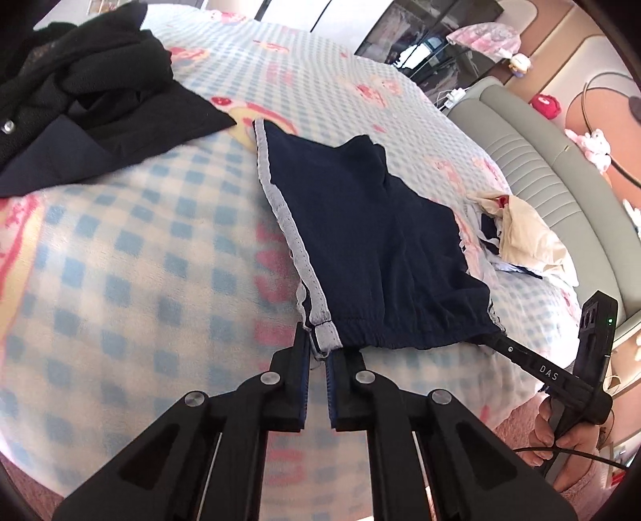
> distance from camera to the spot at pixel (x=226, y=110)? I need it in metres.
0.251 m
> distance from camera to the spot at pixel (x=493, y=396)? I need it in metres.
0.214 m
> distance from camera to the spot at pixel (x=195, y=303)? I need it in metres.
0.124 m
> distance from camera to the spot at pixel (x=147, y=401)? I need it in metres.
0.089 m
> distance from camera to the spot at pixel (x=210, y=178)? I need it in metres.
0.174 m
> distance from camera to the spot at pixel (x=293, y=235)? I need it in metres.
0.156 m
